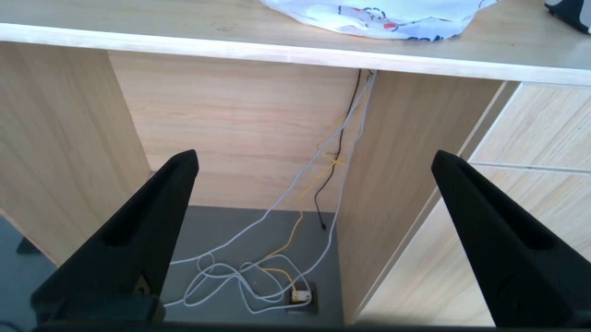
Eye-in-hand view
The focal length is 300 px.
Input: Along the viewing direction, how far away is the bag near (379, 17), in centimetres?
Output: 31.8 centimetres, roughly.
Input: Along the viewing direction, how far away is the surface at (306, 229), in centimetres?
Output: 127.0 centimetres, roughly.
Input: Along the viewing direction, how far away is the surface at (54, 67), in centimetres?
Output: 67.8 centimetres, roughly.
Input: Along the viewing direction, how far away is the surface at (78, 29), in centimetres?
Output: 29.8 centimetres, roughly.
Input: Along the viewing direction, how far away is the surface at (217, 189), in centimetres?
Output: 125.6 centimetres, roughly.
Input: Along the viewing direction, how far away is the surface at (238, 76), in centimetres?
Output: 89.8 centimetres, roughly.
